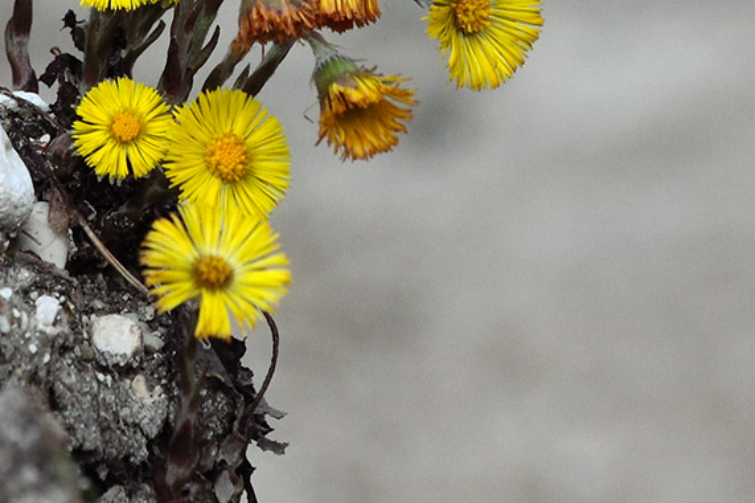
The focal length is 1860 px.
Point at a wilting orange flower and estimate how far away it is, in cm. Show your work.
Location: (360, 107)
Endpoints: (316, 62), (394, 144)
Apparent span = √((394 - 316)² + (144 - 62)²) = 113 px
Physical span ≈ 2.0 cm
Distance = focal length × physical span / apparent span = 1860 × 2.0 / 113 = 32.9 cm
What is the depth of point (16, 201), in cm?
34.3
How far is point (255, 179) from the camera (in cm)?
33.3
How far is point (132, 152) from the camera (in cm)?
33.9
